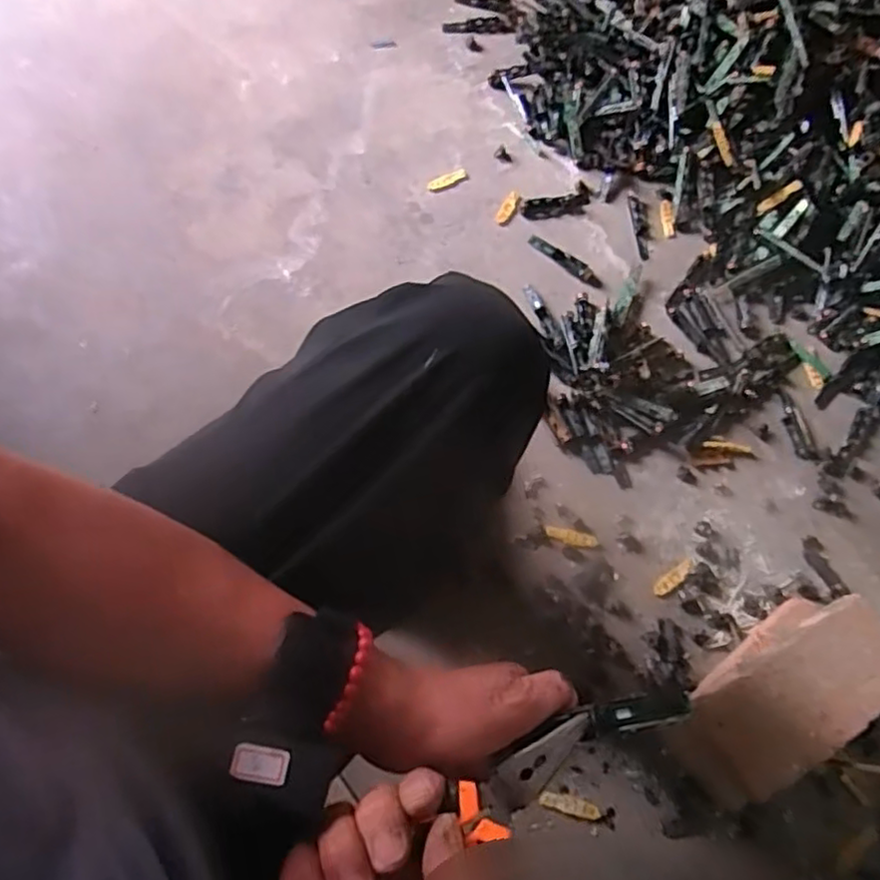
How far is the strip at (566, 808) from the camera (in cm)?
73.3
